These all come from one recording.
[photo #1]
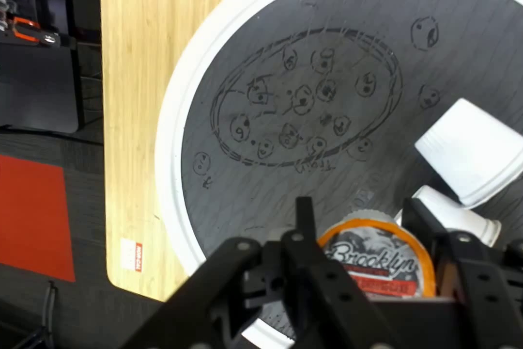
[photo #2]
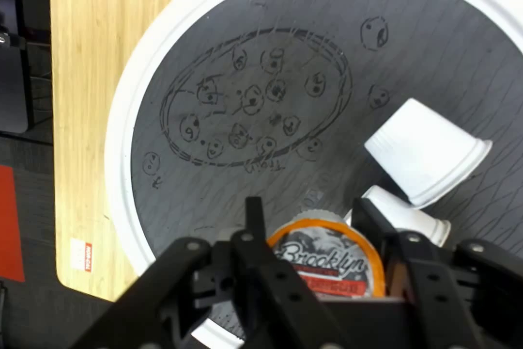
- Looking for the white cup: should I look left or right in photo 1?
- right
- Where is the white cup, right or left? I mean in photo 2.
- right
